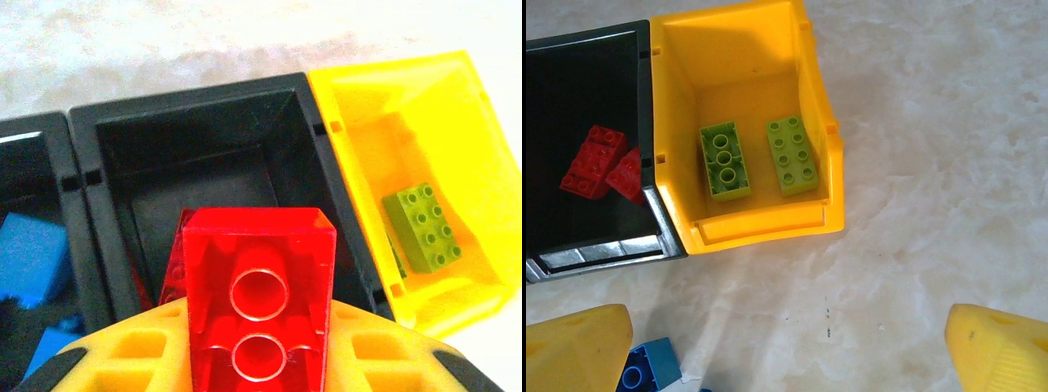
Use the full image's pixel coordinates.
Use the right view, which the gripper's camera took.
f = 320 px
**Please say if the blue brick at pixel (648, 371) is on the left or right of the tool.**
left

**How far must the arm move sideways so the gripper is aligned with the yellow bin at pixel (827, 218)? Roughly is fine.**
right by 3 centimetres

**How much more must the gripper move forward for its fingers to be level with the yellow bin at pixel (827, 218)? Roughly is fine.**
about 13 centimetres

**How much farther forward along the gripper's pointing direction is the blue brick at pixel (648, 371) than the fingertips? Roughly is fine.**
about 7 centimetres

